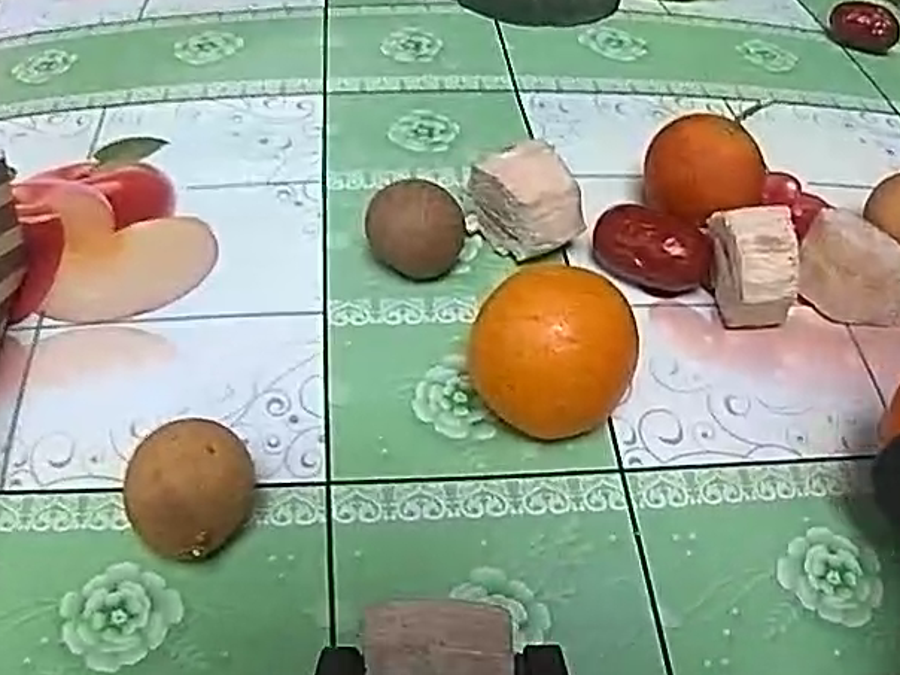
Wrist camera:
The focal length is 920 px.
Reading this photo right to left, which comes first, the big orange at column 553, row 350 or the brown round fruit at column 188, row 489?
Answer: the big orange
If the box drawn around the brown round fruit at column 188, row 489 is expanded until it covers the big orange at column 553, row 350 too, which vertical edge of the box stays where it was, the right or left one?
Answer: left
